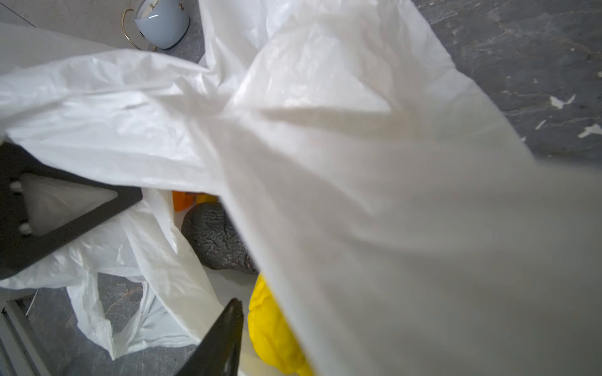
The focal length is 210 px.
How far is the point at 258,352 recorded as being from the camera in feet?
0.34

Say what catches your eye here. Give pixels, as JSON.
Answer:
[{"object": "fake fruits", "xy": [214, 240]}]

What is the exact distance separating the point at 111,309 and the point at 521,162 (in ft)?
1.41

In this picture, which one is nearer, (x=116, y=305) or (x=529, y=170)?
(x=529, y=170)

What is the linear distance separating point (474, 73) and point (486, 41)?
0.03 meters

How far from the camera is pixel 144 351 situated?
22.5 cm

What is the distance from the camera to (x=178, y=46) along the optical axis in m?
0.39

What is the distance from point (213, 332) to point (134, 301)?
255mm

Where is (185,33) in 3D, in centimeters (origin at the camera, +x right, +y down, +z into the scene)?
(-19.0, -26.7, 38.8)

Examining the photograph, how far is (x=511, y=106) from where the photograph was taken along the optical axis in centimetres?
15.1

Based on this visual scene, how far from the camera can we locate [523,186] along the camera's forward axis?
0.451 feet

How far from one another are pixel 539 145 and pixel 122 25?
692 millimetres

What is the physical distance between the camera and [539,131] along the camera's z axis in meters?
0.14

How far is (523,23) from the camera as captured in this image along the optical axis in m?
0.16

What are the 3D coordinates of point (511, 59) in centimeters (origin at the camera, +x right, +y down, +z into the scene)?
(16.8, -9.1, 15.9)

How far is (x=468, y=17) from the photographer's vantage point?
18.0 centimetres

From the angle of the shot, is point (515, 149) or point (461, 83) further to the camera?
point (461, 83)
